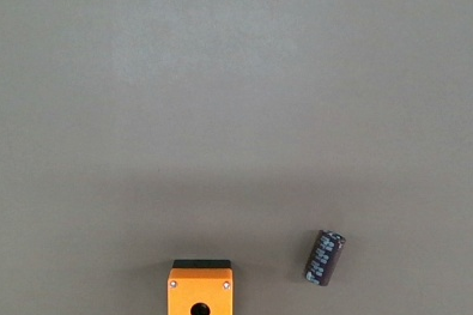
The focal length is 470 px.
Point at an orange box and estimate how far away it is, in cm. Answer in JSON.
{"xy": [199, 285], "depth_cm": 51.2}
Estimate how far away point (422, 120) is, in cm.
54.6
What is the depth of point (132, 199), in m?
0.555
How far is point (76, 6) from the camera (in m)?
0.517
